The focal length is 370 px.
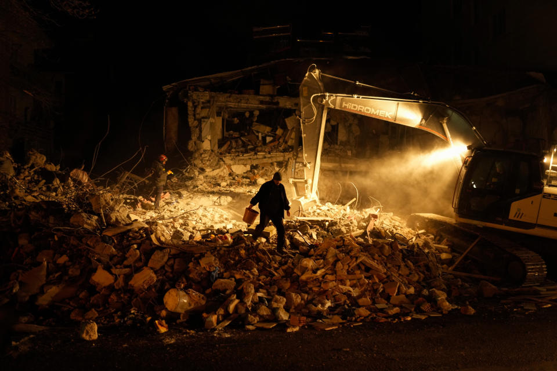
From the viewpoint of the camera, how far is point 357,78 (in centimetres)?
1602

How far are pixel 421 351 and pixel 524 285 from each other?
11.7ft

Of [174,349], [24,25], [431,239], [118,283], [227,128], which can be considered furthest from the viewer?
[227,128]

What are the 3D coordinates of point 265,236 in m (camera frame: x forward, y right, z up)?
(7.47, -0.27, -1.04)

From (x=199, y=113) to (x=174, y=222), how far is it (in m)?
6.50

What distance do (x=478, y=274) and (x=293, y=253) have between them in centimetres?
373

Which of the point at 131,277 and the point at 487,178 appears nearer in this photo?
the point at 131,277

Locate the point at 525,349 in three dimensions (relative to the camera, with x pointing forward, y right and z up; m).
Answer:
(4.38, 2.95, -1.96)

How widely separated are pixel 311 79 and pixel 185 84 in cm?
693

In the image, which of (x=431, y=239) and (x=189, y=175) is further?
(x=189, y=175)

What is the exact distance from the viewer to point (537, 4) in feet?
54.7

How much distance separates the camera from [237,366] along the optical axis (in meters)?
3.84

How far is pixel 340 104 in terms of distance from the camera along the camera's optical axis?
8.30 m

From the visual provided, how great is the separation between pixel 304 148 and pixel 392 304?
13.7 ft

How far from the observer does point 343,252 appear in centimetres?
664

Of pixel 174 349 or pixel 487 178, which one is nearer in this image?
pixel 174 349

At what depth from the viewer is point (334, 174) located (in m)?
14.4

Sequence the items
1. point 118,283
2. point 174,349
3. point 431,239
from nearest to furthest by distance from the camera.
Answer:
point 174,349
point 118,283
point 431,239

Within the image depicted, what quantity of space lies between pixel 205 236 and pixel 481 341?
4839 mm

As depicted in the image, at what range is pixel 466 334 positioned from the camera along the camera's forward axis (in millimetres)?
4777

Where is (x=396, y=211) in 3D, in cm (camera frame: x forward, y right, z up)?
(1205, 387, -87)

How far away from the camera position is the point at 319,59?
15.0 metres

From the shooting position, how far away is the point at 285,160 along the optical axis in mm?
15078
